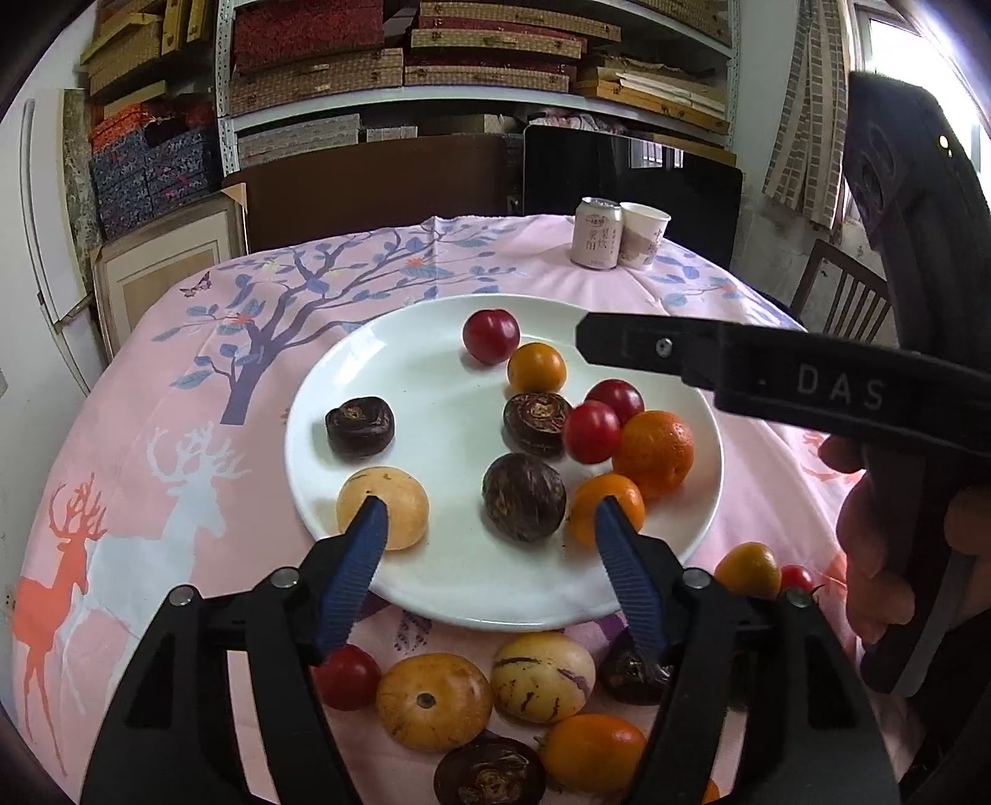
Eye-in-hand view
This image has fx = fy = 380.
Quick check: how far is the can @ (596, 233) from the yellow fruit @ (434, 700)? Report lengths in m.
0.490 meters

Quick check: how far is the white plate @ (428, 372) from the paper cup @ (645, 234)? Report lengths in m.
0.364 meters

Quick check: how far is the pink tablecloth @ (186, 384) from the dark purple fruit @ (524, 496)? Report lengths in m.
0.311 meters

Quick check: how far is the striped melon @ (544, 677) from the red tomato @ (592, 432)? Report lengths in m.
0.114 meters

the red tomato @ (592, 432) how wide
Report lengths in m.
0.028 meters

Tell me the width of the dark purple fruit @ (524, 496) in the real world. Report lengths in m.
0.040 meters

